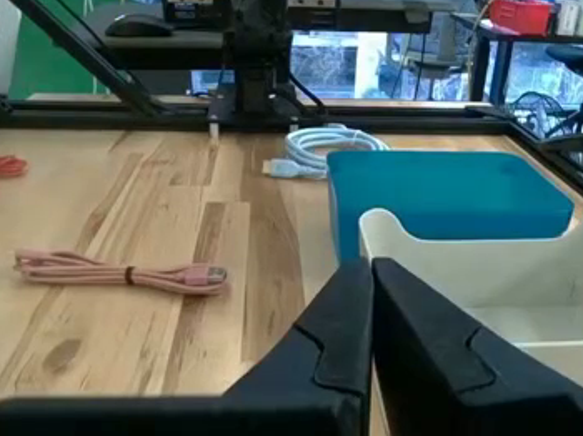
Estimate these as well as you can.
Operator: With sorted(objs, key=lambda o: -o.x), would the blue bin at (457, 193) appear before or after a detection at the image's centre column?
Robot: before
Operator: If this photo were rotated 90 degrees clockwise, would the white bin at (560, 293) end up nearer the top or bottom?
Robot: bottom
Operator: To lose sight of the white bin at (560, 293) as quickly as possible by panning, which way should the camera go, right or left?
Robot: left
